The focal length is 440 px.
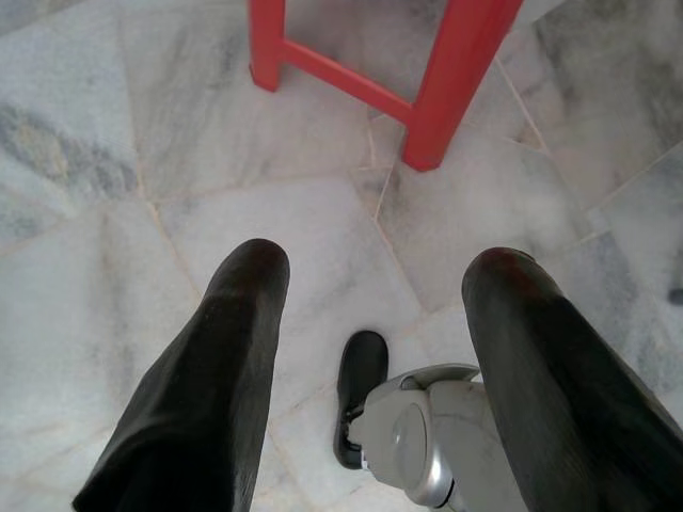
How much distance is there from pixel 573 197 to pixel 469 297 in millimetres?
716

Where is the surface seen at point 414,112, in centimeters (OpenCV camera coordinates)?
(9.5, -18.8, 56.6)

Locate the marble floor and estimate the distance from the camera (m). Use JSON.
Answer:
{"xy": [128, 139], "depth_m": 0.685}

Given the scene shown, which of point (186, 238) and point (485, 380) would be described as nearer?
point (485, 380)

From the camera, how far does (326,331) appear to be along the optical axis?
2.177ft

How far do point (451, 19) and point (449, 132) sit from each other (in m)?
0.200

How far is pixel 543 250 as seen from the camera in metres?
0.703

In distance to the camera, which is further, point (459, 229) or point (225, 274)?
point (459, 229)

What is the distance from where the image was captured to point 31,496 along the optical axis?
0.617 m

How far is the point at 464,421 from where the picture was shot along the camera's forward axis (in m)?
0.244

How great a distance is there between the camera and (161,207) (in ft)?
2.208

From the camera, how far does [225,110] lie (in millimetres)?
698

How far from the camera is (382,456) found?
1.081 ft

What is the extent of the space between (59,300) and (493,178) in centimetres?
70.5

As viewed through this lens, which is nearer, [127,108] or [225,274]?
[225,274]

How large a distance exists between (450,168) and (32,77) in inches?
27.11

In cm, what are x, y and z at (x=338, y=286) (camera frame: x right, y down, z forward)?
(-0.5, 4.7, 67.3)

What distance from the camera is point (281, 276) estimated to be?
0.101 meters
